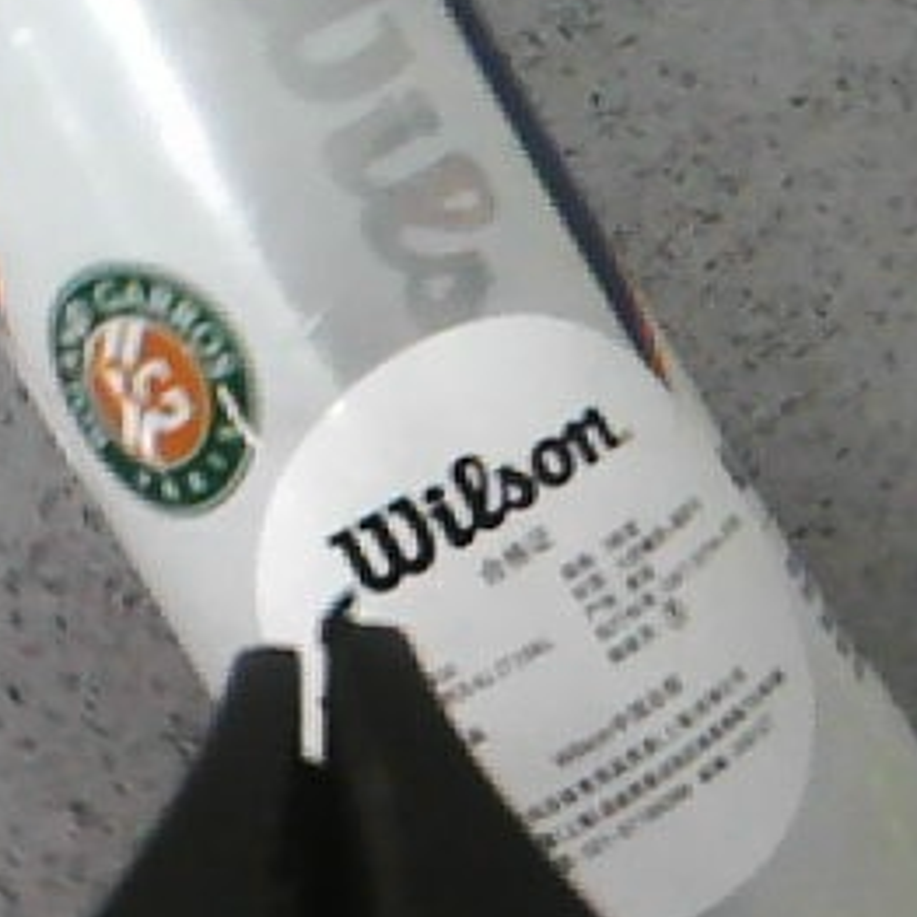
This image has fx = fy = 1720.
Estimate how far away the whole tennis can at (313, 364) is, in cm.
19.6
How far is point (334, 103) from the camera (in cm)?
17.8
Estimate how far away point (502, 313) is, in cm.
18.4
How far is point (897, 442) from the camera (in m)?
0.275
